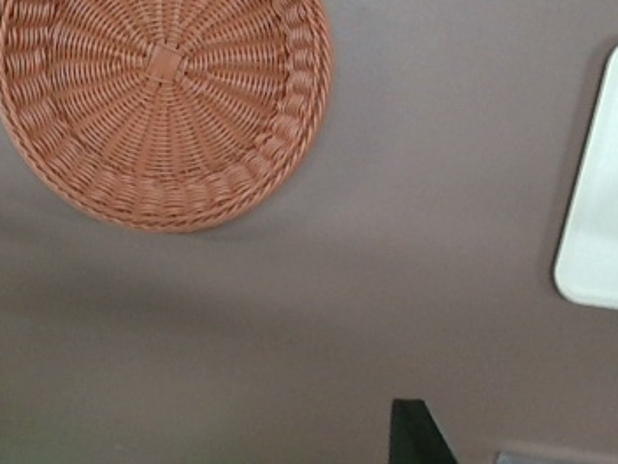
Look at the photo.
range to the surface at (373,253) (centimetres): 68
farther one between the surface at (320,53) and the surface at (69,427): surface at (69,427)
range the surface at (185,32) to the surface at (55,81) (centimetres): 13
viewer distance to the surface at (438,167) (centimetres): 67
